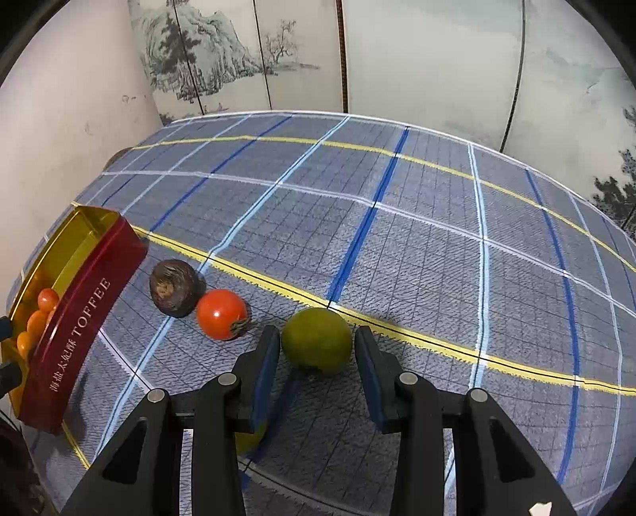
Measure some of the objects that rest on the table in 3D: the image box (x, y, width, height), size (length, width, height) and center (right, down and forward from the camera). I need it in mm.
- red tomato: [196, 289, 52, 51]; [30, 24, 27]; [-55, 37, 135] mm

